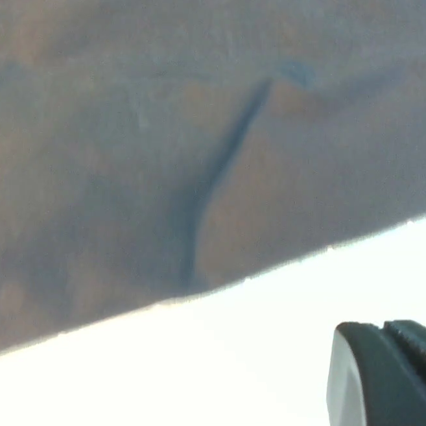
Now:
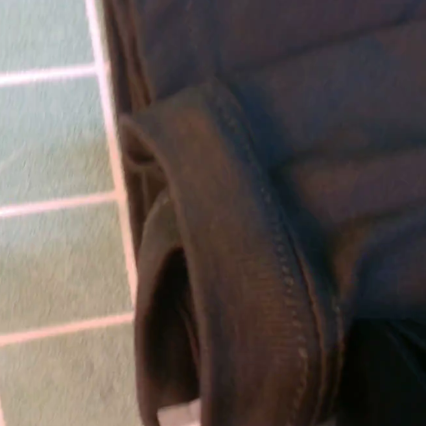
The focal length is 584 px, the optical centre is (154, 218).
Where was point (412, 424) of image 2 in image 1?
on the gripper
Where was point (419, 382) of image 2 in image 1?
on the gripper
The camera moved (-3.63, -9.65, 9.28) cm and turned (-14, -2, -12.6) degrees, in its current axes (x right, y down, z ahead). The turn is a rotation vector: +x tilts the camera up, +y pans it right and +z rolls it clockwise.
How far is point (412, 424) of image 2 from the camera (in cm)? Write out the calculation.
Match in image 1: it moves with the camera, so can't triangulate
Depth ≈ 8.5 cm
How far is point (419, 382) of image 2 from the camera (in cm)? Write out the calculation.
Match in image 1: it moves with the camera, so can't triangulate
Depth ≈ 9.4 cm
